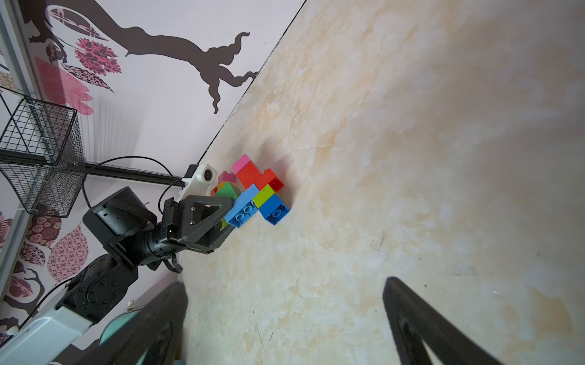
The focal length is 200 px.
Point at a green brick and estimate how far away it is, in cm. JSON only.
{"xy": [267, 192], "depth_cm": 29.4}
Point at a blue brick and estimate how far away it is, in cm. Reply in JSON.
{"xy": [244, 208], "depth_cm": 30.5}
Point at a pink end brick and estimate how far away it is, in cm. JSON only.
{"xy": [226, 176], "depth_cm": 46.9}
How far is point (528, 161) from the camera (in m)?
0.13
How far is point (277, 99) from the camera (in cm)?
38.9
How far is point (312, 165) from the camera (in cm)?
28.2
